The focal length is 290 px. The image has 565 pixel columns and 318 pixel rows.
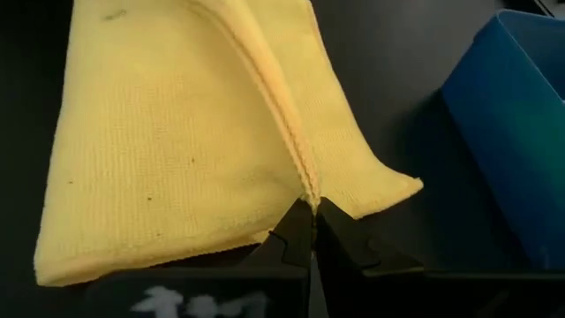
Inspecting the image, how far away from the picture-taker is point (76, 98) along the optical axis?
0.141 meters

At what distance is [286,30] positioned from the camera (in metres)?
0.220

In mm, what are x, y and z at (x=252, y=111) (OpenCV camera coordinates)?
(-18, -27, 157)

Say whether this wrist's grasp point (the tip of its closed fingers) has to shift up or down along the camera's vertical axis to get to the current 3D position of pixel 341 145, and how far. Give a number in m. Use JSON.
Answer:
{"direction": "up", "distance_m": 0.029}

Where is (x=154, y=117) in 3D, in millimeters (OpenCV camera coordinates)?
(-67, -22, 146)

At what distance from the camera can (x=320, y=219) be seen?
8.7cm

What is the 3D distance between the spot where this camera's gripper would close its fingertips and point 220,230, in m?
0.046

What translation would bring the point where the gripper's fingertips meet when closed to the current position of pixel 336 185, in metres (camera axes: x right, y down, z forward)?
(0.019, -0.005, 0.051)

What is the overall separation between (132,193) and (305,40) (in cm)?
16.6

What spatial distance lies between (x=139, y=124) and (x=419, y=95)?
213mm

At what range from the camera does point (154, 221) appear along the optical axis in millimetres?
123

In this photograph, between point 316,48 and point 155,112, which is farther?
point 316,48

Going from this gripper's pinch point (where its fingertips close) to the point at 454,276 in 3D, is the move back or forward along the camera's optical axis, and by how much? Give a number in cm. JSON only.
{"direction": "back", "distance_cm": 7.5}

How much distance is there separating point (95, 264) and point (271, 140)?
0.306ft

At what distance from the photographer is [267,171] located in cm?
14.4

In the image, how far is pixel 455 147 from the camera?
21.9 cm

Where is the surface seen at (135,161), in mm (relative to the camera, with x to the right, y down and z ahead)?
(-70, 0, 133)

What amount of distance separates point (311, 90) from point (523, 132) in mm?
137

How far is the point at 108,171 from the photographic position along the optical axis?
4.98 inches

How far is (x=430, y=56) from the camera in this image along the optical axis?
0.893ft

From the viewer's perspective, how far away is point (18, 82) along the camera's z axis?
15.6 centimetres

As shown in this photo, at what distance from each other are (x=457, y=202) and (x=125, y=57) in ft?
0.745

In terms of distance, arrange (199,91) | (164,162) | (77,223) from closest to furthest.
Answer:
1. (77,223)
2. (164,162)
3. (199,91)

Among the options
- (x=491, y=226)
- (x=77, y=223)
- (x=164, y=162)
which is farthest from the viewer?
(x=491, y=226)

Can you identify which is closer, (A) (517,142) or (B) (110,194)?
(B) (110,194)
